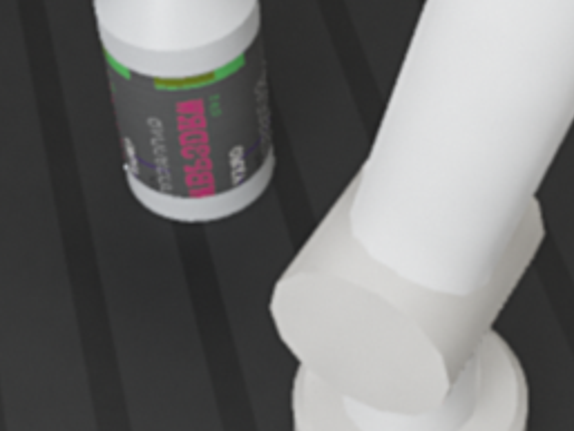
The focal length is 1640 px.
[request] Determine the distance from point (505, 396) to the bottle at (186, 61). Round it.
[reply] Approx. 19 centimeters
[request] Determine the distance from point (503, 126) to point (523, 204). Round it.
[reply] Approx. 5 centimeters
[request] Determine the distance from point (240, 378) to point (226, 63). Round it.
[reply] Approx. 13 centimeters
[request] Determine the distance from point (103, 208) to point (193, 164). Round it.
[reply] Approx. 6 centimeters
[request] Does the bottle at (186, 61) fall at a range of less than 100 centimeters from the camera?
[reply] Yep
